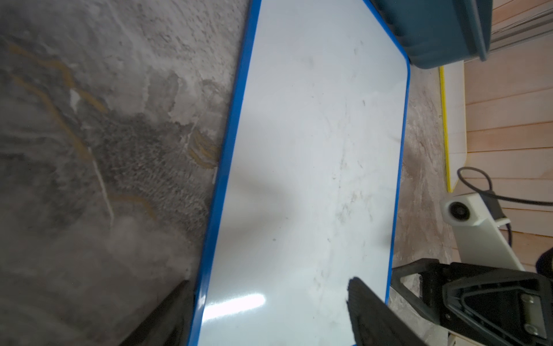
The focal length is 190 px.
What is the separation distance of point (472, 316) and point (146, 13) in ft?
1.007

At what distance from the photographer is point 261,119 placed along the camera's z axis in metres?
0.121

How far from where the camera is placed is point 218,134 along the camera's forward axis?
0.105m

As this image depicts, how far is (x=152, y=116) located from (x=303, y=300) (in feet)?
0.494

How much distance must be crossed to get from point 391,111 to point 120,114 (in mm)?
265

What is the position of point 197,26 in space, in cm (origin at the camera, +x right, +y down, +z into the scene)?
(-3.7, -7.2, 9.8)

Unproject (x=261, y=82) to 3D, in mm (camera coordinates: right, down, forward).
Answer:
(-6, -55, 120)

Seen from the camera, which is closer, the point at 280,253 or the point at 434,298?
the point at 280,253

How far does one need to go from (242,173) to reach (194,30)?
7.2cm

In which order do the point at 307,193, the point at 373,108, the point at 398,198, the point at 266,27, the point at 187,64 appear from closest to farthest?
1. the point at 187,64
2. the point at 266,27
3. the point at 307,193
4. the point at 373,108
5. the point at 398,198

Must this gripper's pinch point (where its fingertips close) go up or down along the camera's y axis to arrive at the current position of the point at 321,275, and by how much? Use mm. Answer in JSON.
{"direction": "down", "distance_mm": 26}

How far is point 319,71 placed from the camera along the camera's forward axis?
152mm

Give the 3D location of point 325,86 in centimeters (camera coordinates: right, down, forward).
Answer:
(4.3, -6.8, 15.7)

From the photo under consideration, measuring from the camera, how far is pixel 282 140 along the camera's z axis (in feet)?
0.432

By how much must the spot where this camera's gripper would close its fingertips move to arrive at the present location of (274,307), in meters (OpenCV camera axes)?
(0.002, 0.032, 0.036)

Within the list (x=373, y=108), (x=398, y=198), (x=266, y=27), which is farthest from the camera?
(x=398, y=198)

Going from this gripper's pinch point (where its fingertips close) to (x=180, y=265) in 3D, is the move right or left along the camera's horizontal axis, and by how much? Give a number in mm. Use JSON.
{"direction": "left", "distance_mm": 45}

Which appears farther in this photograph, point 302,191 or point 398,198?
point 398,198

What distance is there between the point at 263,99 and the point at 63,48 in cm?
8.7

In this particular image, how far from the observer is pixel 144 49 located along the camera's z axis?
8.5 cm

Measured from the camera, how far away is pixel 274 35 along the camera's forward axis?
12.5cm

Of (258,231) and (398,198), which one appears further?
(398,198)

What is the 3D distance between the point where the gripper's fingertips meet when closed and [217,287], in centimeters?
3.3

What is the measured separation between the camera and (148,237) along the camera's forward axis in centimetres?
8.7

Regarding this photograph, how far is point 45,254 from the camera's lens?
0.068m

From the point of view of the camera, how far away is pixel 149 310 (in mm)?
87

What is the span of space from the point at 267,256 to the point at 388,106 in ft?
0.704
